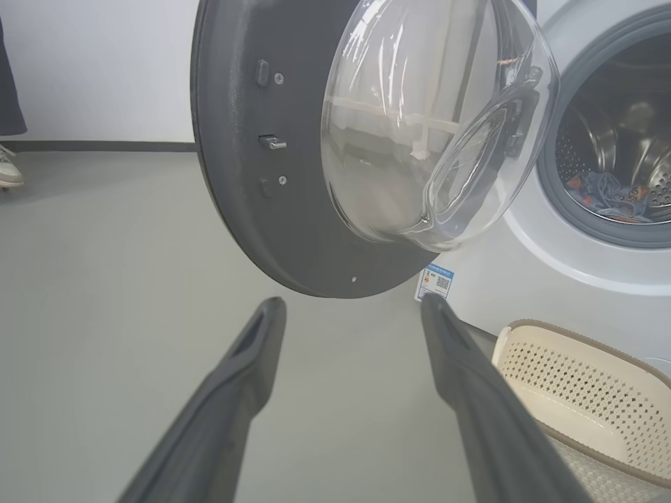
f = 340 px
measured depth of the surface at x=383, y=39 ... 25.2cm
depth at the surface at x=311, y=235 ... 33.3cm
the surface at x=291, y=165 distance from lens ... 27.7cm
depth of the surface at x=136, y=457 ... 48.8cm
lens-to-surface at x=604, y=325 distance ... 55.4cm
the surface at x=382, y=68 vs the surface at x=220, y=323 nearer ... the surface at x=382, y=68
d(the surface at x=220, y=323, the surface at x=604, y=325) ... 70.7cm
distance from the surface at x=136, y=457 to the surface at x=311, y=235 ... 41.6cm
